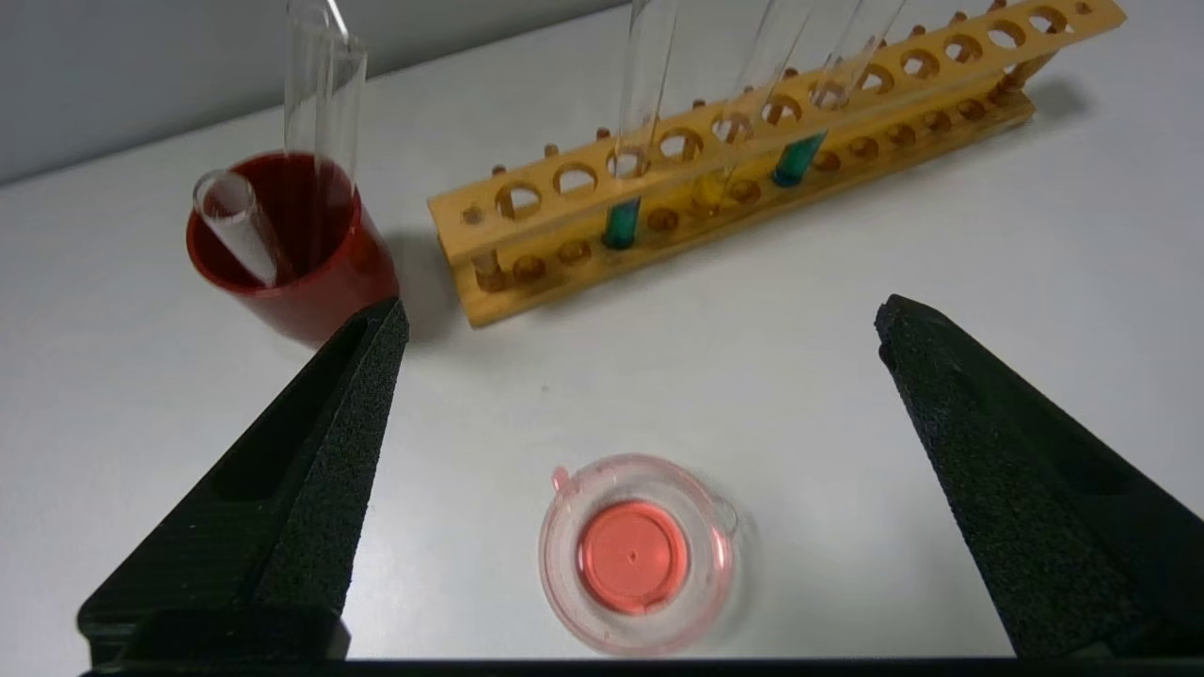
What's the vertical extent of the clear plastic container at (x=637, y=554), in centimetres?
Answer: approx. 2 centimetres
